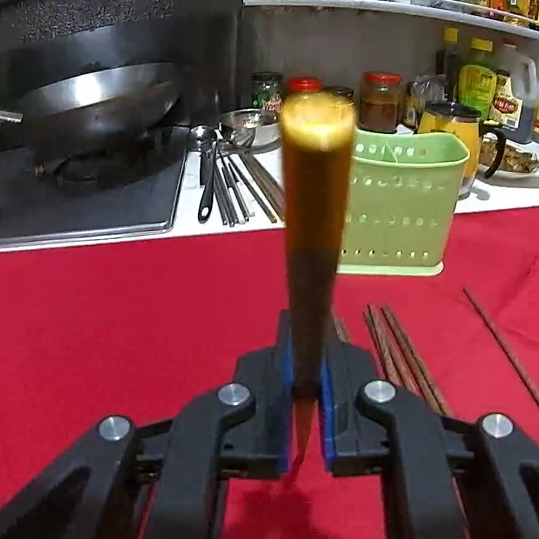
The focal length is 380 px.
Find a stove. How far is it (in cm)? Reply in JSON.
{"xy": [47, 205], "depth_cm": 48.6}
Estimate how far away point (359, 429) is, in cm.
7.1
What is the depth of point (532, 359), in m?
0.286
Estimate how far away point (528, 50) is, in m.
0.774
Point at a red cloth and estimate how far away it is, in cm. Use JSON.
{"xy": [36, 343], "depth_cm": 28.1}
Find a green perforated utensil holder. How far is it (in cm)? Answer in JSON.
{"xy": [405, 183], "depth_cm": 33.6}
